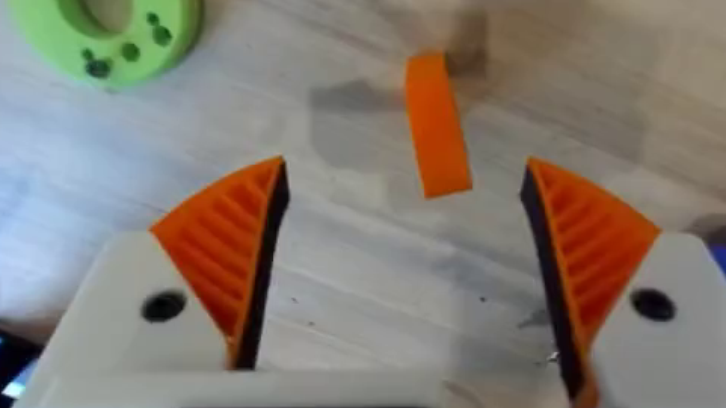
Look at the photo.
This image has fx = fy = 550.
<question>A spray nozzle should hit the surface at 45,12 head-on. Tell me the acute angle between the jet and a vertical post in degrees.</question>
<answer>3°</answer>
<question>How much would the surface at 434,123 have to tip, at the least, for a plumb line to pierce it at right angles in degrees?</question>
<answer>64°</answer>
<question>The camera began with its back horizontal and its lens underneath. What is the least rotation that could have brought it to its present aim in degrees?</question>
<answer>28°</answer>
